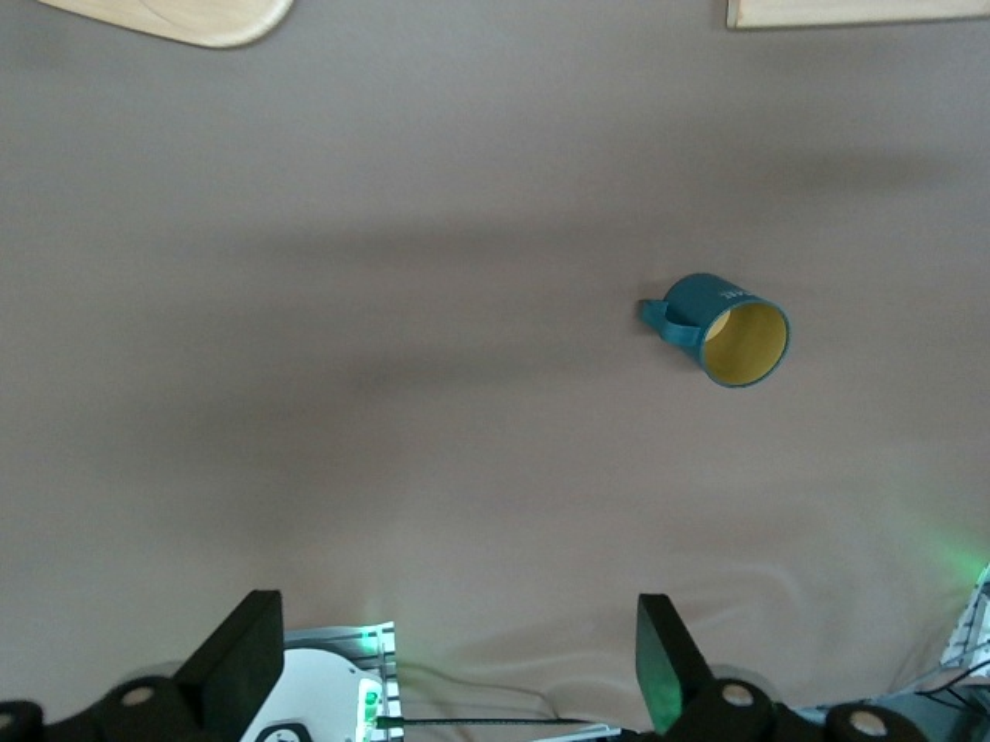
From the end effector fingertips to the handle it is 39.8 centimetres.
